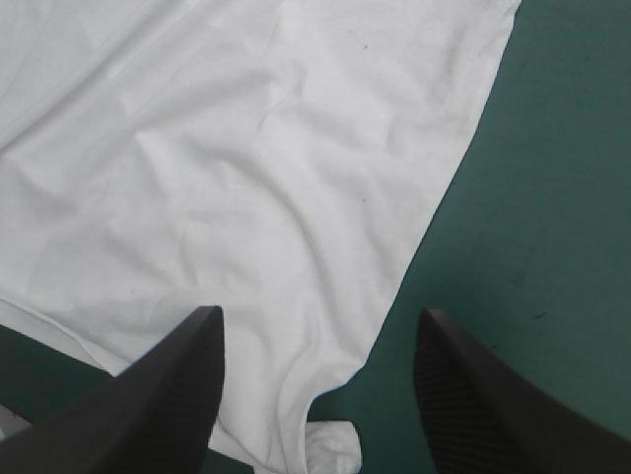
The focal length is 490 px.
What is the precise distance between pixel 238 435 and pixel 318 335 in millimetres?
84

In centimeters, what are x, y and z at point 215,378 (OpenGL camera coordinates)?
(-2.3, -3.8, -11.2)

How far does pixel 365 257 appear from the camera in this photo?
0.311 m

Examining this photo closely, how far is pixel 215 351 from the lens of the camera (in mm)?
111

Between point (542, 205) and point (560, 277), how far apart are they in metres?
0.043

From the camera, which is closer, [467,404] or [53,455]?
[53,455]

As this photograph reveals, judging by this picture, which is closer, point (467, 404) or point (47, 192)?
point (467, 404)

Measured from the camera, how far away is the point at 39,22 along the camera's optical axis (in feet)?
1.286

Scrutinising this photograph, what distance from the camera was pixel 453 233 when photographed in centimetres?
30.0

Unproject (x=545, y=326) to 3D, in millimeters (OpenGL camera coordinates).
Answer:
(132, -64, -281)

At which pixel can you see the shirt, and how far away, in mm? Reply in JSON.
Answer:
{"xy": [247, 148], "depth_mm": 341}

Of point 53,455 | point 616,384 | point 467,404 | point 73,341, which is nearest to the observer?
point 53,455

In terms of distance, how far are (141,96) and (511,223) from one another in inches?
10.72

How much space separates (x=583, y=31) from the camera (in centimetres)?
29.7

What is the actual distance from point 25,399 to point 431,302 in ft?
1.014

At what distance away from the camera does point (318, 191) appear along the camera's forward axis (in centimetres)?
32.3

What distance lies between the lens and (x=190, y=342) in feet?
0.320

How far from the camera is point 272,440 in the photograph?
1.030 feet
